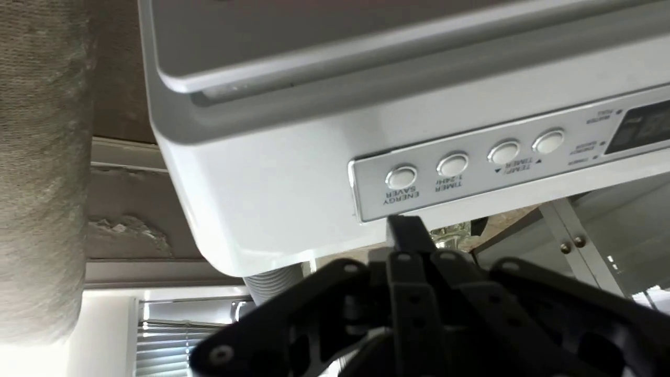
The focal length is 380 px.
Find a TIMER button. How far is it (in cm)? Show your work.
Position in the image: (452, 165)
Endpoints: (437, 171), (468, 160)
Size in the image = √((468 - 437)² + (171 - 160)²) = 33 px
True size ≈ 1.5 cm
Depth = focal length · true size / size in the image = 380 · 1.5 / 33 = 17.3 cm
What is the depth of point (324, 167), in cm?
17.1
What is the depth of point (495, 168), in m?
0.193
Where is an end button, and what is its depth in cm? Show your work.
Position in the image: (402, 178)
Endpoints: (385, 180), (416, 175)
Size in the image = √((416 - 385)² + (180 - 175)²) = 31 px
True size ≈ 1.5 cm
Depth = focal length · true size / size in the image = 380 · 1.5 / 31 = 18.4 cm
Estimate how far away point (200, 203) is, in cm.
17.6
